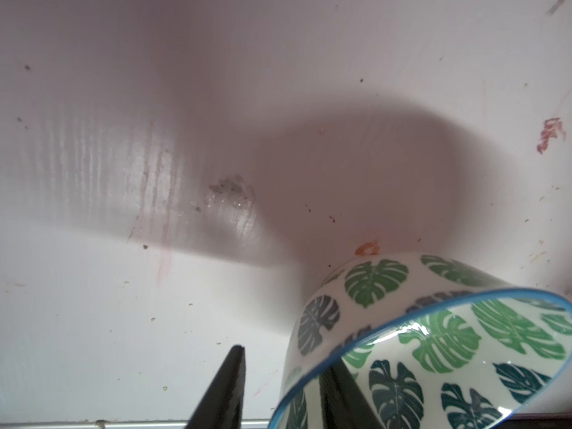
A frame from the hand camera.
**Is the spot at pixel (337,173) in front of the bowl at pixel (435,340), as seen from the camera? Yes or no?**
yes

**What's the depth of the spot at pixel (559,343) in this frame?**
It's about 0.100 m away.

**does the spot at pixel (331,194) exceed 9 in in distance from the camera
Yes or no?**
no

